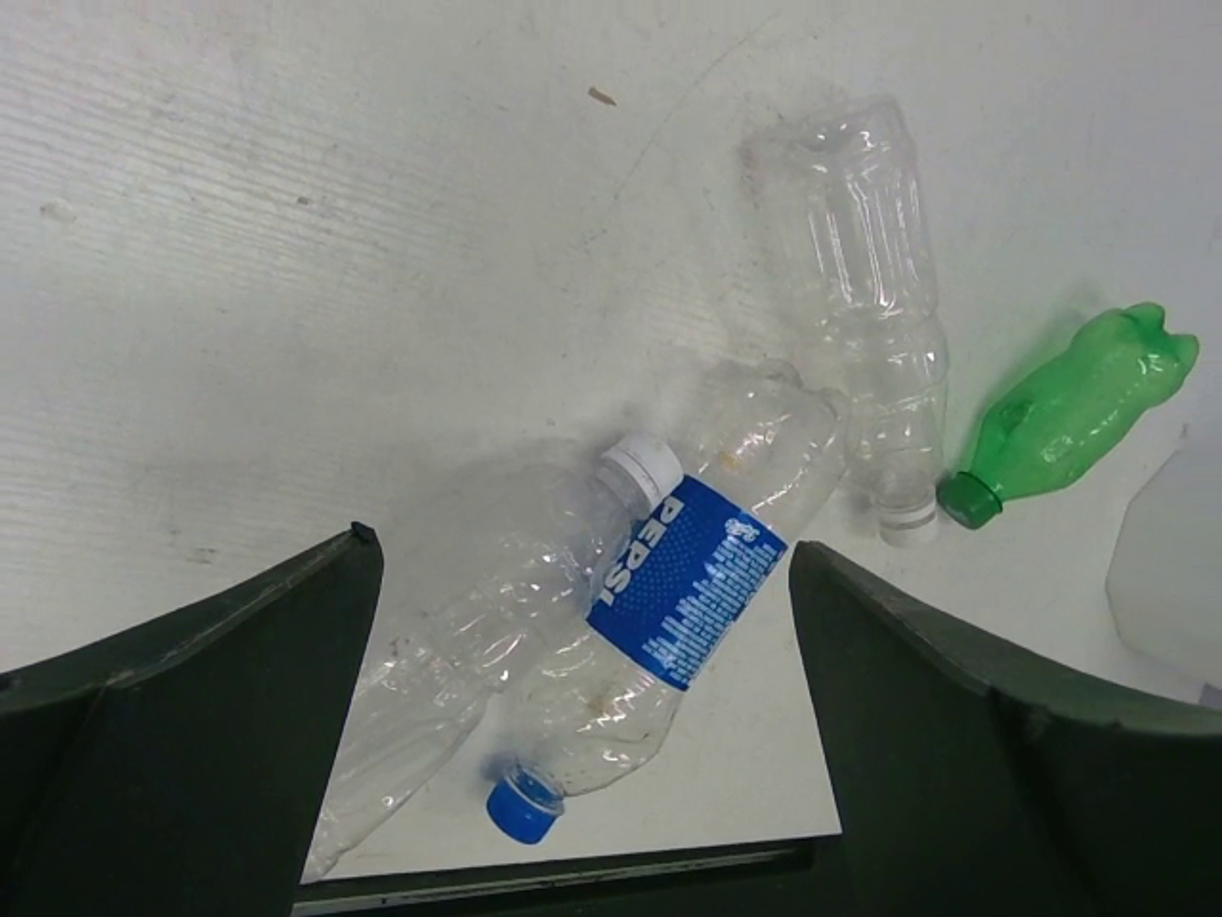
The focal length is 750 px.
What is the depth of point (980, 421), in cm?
44.7
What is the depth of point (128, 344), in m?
0.242
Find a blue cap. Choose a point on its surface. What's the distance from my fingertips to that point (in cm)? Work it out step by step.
Where the fingertips would meet: at (581, 553), depth: about 14.9 cm
Blue cap: at (524, 807), depth: about 31.6 cm
Forward = object depth - fingertip depth = 31.6 - 14.9 = 16.7 cm
Right of the fingertips: about -3.0 cm
Down from the fingertips: about 12.7 cm
Total distance = sqrt(forward^2 + right^2 + down^2) = sqrt(16.7^2 + (-3.0)^2 + 12.7^2) = 21.2 cm
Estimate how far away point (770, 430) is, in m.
0.324
